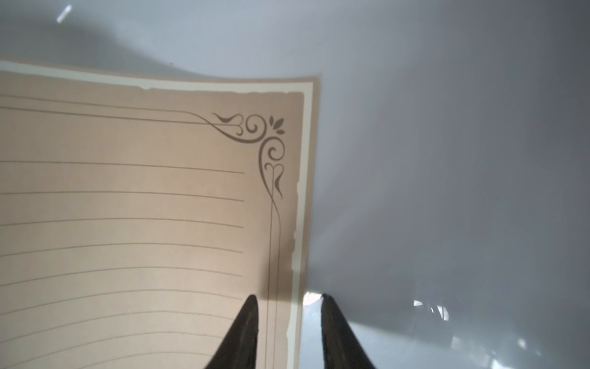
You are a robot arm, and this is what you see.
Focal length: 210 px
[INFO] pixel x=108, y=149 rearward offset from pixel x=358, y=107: 2.5 centimeters
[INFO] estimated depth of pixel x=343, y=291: 8.8 centimeters
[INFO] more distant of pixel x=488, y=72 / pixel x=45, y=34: pixel x=45, y=34
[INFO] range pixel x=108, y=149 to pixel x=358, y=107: 11.4 centimeters
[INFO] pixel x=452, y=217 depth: 7.2 centimeters
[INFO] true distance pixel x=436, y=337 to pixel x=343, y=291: 3.7 centimeters
